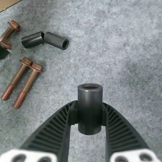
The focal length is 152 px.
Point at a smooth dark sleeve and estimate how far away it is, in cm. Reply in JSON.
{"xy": [89, 99], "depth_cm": 11.3}
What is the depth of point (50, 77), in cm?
23.5
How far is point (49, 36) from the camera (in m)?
0.23
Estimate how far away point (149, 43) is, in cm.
21.7
